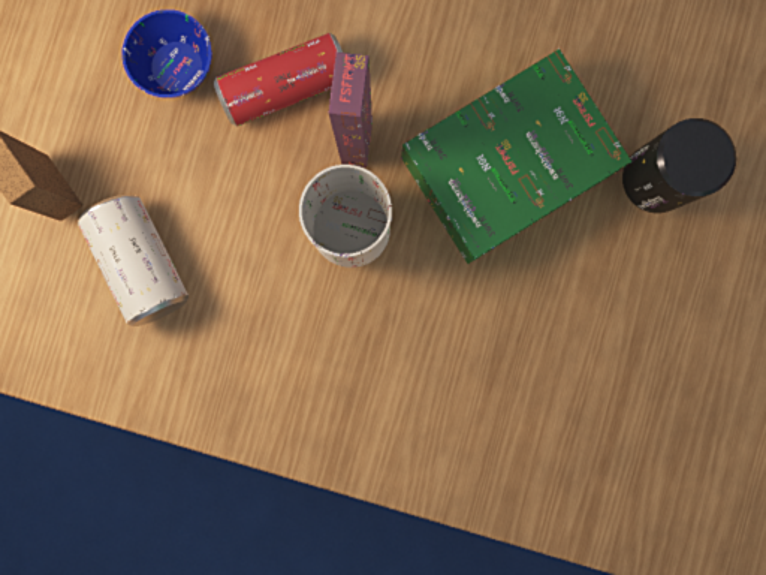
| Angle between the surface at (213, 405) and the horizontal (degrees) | 0 degrees |
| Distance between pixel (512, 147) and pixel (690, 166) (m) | 0.17 metres |
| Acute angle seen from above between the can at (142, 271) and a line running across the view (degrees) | 63 degrees |
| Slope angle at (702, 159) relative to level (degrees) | 0 degrees |
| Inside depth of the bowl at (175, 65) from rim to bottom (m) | 0.04 metres |
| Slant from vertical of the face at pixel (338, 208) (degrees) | 90 degrees |
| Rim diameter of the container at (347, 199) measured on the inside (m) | 0.08 metres |
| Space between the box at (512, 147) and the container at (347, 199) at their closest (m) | 0.04 metres |
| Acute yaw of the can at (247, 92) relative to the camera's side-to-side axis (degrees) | 22 degrees |
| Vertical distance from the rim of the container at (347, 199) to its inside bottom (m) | 0.12 metres |
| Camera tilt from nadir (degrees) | 3 degrees |
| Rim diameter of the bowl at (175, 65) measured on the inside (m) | 0.09 metres |
